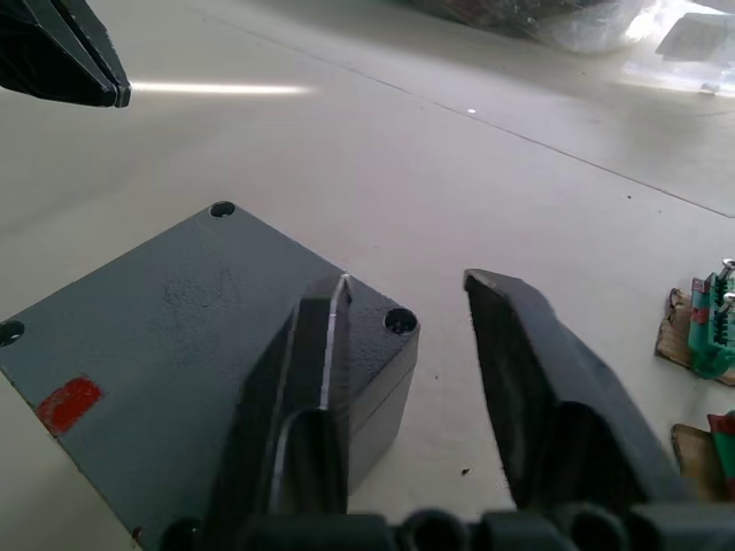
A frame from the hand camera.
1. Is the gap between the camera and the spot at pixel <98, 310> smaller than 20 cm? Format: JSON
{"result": true}
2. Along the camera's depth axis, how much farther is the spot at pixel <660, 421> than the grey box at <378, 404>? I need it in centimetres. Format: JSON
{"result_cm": 4.3}
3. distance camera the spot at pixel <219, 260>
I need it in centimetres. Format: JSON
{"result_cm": 12.7}
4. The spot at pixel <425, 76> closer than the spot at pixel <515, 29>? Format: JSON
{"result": true}
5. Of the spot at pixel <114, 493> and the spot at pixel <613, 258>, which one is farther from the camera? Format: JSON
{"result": "spot at pixel <613, 258>"}
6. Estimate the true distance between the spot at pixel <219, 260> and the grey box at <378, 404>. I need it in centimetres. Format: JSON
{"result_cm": 5.9}
